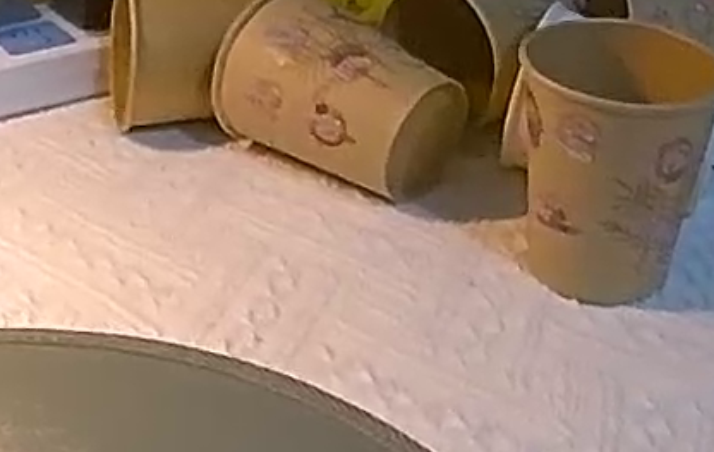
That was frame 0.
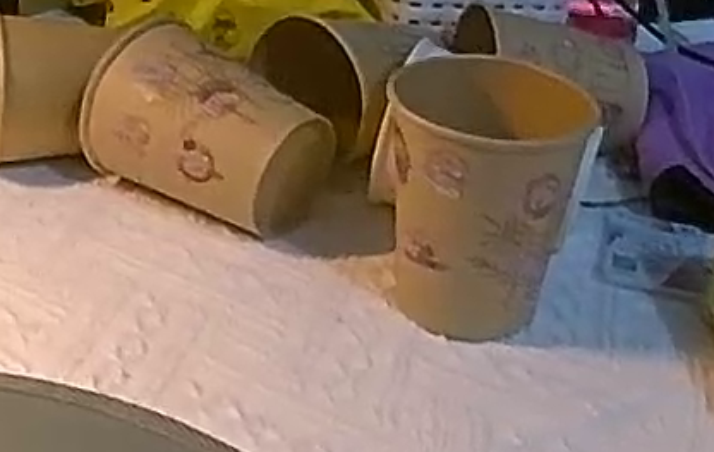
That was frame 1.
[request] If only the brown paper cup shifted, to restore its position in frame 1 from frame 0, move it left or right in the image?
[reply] Left
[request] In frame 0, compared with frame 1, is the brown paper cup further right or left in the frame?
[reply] Right
